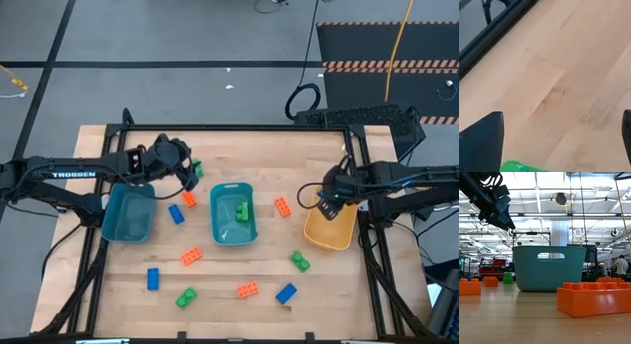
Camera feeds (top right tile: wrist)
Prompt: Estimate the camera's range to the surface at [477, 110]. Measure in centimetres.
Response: The depth is 32.6 centimetres.

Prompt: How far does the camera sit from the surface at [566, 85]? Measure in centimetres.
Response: 32.9 centimetres, roughly.

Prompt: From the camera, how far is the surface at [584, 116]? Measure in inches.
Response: Depth: 12.0 inches.

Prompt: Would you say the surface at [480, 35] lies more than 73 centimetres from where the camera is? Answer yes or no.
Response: no

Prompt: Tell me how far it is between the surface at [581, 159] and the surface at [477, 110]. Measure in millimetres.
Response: About 138 millimetres, straight-line.

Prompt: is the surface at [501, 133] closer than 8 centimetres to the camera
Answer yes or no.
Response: no

